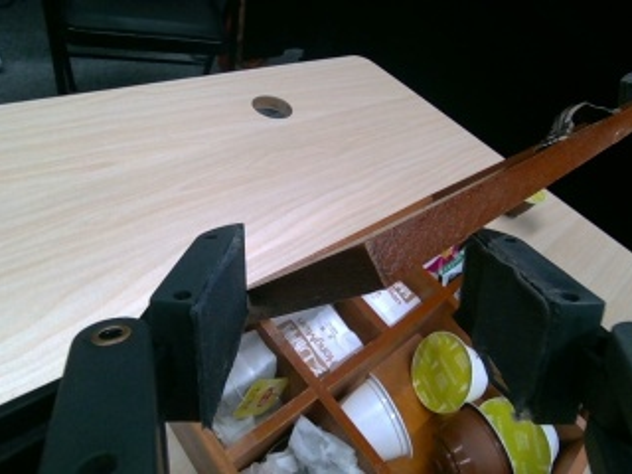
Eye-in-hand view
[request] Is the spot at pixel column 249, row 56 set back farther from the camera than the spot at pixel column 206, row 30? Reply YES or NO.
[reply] YES.
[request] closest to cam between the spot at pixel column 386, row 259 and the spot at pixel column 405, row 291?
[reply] The spot at pixel column 386, row 259.
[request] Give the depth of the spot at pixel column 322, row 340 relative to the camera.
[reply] Approx. 0.277 meters.
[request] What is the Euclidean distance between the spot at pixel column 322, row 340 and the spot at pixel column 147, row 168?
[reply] Approx. 0.234 meters.
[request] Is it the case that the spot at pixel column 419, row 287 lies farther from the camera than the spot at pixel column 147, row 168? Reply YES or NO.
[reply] NO.
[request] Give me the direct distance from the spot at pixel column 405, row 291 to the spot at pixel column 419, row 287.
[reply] Approx. 0.011 meters.
